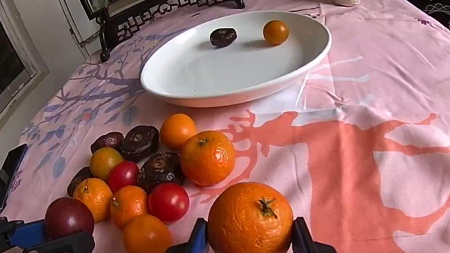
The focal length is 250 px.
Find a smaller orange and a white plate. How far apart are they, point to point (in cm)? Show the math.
Smaller orange: pixel (178, 128), depth ≈ 22.1 cm
White plate: pixel (191, 73), depth ≈ 32.2 cm
Gap across the image ≈ 9.3 cm
Depth gap = 32.2 - 22.1 = 10.1 cm
Total distance = √(gap across the image² + depth gap²) = √(9.3² + 10.1²) = 13.7 cm
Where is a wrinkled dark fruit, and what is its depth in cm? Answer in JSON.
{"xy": [142, 139], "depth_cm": 23.3}
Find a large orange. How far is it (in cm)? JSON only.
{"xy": [250, 219], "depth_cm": 10.9}
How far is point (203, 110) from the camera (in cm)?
27.0
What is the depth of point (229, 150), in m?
0.192
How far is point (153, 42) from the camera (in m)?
0.471
